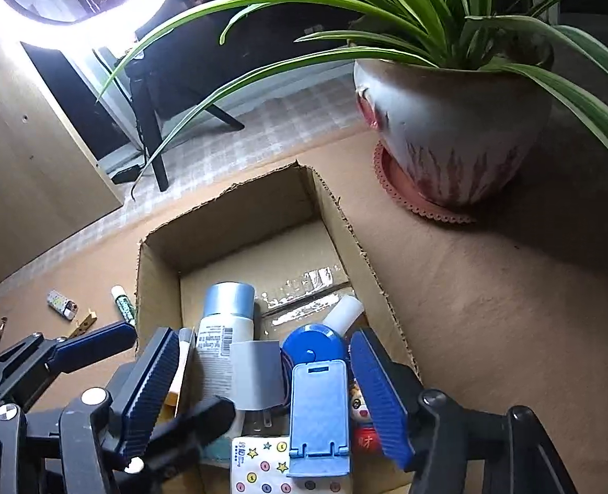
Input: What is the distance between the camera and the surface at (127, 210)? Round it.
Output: 43 centimeters
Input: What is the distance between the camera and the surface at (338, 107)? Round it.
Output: 41 centimeters
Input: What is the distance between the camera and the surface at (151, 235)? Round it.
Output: 27 centimeters
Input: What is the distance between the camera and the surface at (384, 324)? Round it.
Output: 19 centimeters
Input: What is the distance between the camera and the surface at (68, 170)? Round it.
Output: 37 centimeters
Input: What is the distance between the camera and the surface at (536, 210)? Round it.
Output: 25 centimeters
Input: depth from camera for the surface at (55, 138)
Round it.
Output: 34 centimeters
